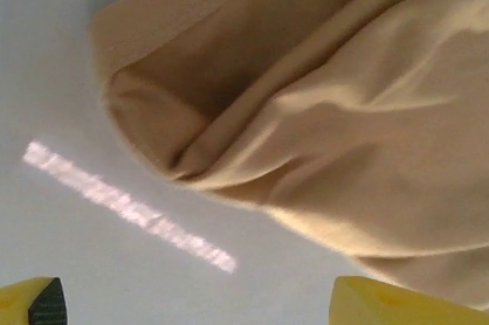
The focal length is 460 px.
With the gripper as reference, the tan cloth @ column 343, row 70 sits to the right.
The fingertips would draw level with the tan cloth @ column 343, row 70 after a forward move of 3.5 centimeters.
